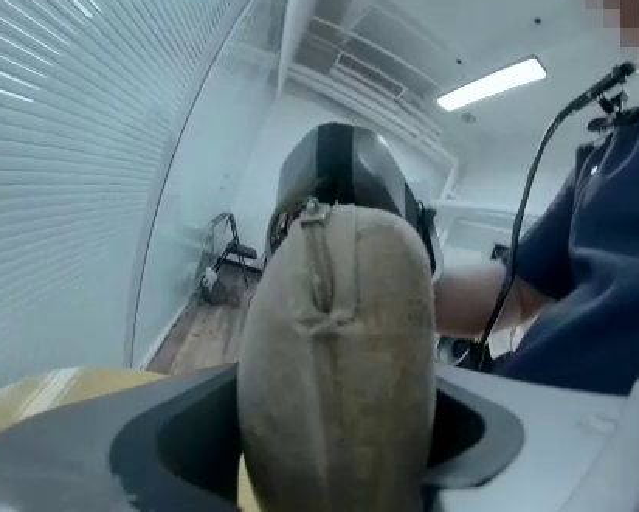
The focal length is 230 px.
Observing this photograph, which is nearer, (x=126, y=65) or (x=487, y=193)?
(x=126, y=65)

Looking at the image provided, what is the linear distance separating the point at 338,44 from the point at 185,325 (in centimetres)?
353.4

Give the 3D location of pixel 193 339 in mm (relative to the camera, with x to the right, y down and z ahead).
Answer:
(-951, 637, 1602)

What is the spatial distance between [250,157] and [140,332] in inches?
96.47

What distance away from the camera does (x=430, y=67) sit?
2.240 meters

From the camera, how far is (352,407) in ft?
0.224

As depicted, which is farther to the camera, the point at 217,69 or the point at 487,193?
the point at 487,193

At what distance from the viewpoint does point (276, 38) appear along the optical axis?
132.4 cm

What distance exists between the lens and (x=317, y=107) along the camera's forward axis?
9.655 feet

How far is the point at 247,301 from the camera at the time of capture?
248.5 centimetres

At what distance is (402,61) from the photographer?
6.580ft

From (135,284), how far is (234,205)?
2.340 meters

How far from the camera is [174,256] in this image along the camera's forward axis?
4.001ft

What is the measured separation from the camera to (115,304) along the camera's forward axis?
676 mm

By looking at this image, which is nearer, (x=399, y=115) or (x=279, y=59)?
(x=279, y=59)

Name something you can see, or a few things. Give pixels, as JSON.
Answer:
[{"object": "glasses case", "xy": [340, 354]}]

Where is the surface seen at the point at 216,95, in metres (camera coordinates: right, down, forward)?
(-0.472, -0.732, 0.884)

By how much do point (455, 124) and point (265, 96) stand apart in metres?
2.808
